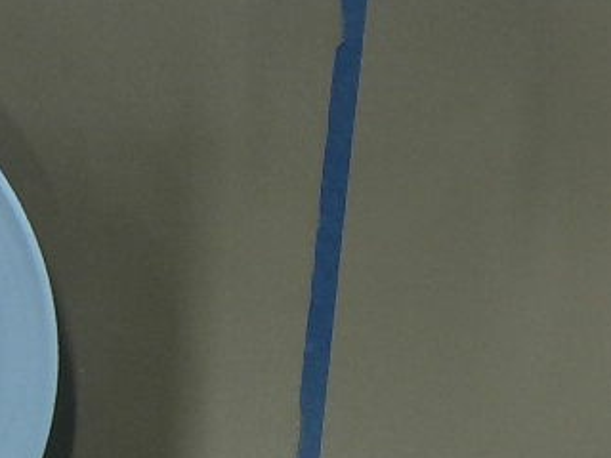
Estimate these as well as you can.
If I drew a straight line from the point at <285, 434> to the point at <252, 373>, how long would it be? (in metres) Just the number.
0.026
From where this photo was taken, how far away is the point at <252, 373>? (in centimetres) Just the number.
33.1
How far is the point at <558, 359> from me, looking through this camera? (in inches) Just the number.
13.0
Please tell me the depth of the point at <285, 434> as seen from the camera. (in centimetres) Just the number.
33.0
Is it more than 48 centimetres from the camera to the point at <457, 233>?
no
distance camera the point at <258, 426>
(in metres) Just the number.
0.330
